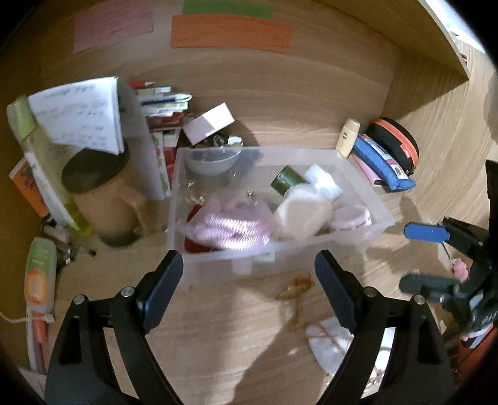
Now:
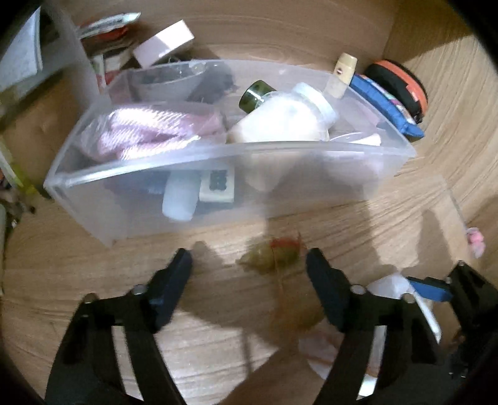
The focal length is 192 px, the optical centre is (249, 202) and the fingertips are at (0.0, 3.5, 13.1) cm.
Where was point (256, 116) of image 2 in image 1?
[289, 208]
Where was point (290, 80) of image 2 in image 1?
[307, 161]
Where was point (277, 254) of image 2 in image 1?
[298, 289]
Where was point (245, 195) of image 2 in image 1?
[280, 257]
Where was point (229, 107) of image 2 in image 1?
[257, 177]
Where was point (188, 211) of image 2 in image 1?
[248, 270]
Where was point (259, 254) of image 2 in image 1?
[288, 290]
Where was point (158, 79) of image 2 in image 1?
[205, 155]
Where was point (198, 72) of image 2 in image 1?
[236, 151]
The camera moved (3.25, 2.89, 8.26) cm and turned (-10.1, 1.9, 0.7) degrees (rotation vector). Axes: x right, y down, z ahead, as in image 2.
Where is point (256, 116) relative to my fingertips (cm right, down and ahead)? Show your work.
Match in image 1: (289, 208)
Lens distortion: too large to triangulate
Depth ≈ 12.4 cm
Right of the camera ≈ 0.5 cm
Down from the camera ≈ -5.9 cm
From the fingertips = (right, down, depth) − fingertips = (0.5, -5.9, 12.4) − (0.0, 3.5, 13.1) = (0.5, -9.4, -0.7) cm
Is that point where the fingertips would close? no
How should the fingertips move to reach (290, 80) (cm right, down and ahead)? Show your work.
Match in image 1: (307, 161)
Lens distortion: too large to triangulate
Depth ≈ 19.7 cm
Right of the camera ≈ 5.1 cm
Down from the camera ≈ -14.8 cm
From the fingertips = (right, down, depth) − fingertips = (5.1, -14.8, 19.7) − (0.0, 3.5, 13.1) = (5.1, -18.3, 6.6) cm
Is that point where the fingertips would close? no
